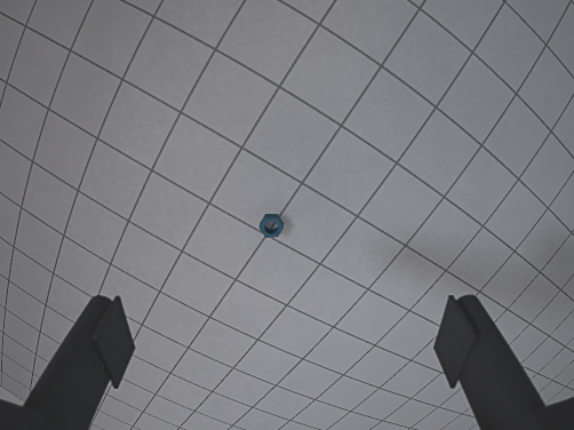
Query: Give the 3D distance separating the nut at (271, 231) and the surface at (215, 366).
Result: approx. 13.6 cm
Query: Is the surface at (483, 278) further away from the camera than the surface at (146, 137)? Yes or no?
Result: yes
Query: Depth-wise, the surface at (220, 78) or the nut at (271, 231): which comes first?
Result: the surface at (220, 78)
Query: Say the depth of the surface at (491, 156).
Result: approx. 20.8 cm
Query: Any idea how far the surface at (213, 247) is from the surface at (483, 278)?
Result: approx. 19.5 cm
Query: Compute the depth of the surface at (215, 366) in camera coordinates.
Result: approx. 28.3 cm
